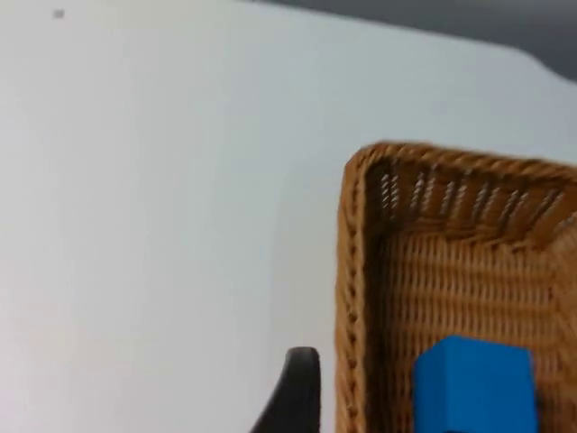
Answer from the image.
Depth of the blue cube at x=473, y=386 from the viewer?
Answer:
321 millimetres
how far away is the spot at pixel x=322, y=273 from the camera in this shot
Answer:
417 millimetres
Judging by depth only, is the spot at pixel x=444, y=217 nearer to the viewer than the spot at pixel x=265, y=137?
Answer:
yes
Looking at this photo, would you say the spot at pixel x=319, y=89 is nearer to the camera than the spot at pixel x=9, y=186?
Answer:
no
